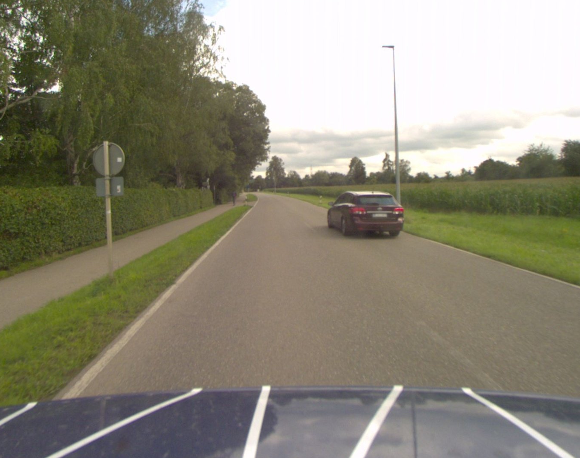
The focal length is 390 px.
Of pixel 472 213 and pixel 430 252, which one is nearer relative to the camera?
pixel 430 252

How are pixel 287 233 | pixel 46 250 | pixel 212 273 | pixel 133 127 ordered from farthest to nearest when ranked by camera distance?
1. pixel 133 127
2. pixel 287 233
3. pixel 46 250
4. pixel 212 273

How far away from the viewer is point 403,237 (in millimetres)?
10273

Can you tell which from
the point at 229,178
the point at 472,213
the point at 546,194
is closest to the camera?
the point at 546,194

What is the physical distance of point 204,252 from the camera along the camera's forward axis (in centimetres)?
1023

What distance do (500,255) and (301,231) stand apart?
7.21 metres

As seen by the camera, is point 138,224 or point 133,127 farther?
point 138,224

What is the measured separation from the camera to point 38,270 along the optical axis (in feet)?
38.0

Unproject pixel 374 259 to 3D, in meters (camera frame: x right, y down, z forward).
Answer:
(1.89, 0.68, 9.26)

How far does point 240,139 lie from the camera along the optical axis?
2595 inches

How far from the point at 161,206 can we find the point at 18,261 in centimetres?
1484

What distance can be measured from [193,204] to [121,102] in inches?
746

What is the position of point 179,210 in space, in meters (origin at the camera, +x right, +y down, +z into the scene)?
(-9.09, -1.52, 31.15)

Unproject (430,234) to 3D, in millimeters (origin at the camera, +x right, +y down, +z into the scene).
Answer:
(4651, 158, 13549)

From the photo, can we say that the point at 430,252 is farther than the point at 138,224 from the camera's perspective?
No

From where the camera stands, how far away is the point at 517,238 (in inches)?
514

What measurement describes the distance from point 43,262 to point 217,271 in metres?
7.53

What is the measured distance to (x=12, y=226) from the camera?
1059 centimetres

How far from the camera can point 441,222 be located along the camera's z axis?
18432 millimetres

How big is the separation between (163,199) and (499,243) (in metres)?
20.6

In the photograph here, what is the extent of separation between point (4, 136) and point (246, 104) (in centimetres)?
5081

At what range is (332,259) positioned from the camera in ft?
29.9

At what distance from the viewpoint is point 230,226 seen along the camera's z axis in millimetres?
17793
